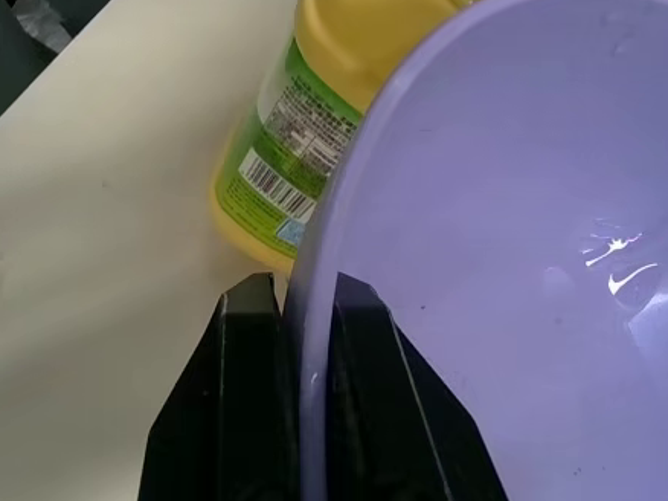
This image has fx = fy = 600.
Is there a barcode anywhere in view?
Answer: Yes, on the green label.
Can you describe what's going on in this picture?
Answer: A dark gripper is holding the rim of a smooth purple object that looks like a bowl or basin. Behind it, a yellow container with a green label sits on a pale surface. A dark area with something whitish shows in the top left corner.
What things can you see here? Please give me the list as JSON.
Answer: ["purple bowl or basin", "yellow container with a green label", "black gripper jaws", "pale surface"]
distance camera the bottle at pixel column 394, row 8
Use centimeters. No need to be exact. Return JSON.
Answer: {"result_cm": 14}
